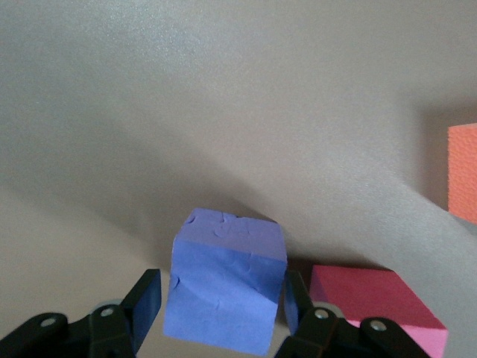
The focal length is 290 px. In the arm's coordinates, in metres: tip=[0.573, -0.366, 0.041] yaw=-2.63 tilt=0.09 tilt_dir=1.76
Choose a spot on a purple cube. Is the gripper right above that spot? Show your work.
Purple cube: at (223, 279)
Going straight down, the gripper lands at: (222, 291)
Gap right in the picture ≈ 0.002 m
Gap up in the picture ≈ 0.014 m
Picture right, in the arm's axes = (cos(yaw), sin(yaw)) = (cos(-2.63), sin(-2.63)) = (-0.872, -0.490)
Picture up, in the arm's axes = (-sin(yaw), cos(yaw)) = (0.490, -0.872)
Move = gap right × picture right + gap up × picture up = 0.002 × (-0.872, -0.490) + 0.014 × (0.490, -0.872) = (0.005, -0.013) m
Goal = tip + move = (0.573, -0.366) + (0.005, -0.013) = (0.578, -0.379) m
Distance to move = √(0.005² + (-0.013)²) = 0.014 m
Lined up (within 0.02 m)? 0.014 < 0.02, so yes
